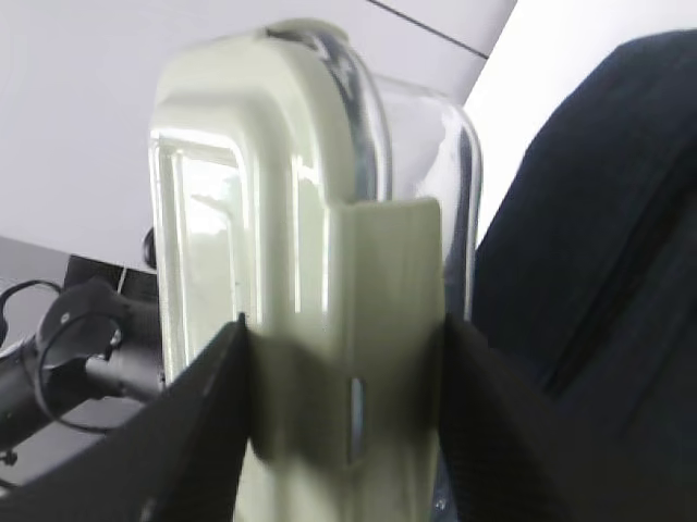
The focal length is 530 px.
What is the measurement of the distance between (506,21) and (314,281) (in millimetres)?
637

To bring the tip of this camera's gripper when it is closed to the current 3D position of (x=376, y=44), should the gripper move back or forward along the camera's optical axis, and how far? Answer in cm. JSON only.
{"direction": "forward", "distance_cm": 49.4}

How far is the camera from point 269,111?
99mm

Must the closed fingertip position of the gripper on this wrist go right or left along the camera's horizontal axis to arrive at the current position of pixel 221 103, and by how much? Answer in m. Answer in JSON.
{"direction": "left", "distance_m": 0.025}

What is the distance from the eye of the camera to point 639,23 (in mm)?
440

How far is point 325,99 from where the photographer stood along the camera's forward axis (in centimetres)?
9.2

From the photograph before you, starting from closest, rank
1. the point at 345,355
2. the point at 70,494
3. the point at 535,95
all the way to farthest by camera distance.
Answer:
the point at 70,494 → the point at 345,355 → the point at 535,95

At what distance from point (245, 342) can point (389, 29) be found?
572 millimetres

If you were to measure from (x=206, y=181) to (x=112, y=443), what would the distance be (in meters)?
0.063

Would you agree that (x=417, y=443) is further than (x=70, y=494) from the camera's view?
Yes

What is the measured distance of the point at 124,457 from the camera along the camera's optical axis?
0.069m

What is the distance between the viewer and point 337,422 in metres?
0.098

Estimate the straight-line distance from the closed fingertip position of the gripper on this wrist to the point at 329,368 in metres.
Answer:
0.027

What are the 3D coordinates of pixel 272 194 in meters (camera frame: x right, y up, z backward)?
(-0.014, 0.009, -0.097)

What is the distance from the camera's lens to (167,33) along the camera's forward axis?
2.046 feet

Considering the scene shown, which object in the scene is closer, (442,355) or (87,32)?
(442,355)

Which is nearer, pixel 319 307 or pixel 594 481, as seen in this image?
pixel 594 481

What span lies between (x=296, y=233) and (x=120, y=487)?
0.048m

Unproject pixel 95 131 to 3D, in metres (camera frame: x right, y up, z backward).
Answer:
(-0.314, 0.135, -0.662)

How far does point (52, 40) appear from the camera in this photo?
1.996 ft

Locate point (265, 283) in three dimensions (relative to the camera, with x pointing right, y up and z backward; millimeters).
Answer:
(-16, -8, -101)

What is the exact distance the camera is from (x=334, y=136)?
0.296ft

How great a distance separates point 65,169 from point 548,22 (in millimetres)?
594

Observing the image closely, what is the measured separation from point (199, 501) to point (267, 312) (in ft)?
0.119

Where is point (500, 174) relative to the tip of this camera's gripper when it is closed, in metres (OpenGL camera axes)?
(0.158, 0.095, -0.440)

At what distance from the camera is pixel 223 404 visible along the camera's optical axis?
0.287 ft

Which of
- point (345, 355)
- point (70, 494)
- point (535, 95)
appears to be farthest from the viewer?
point (535, 95)
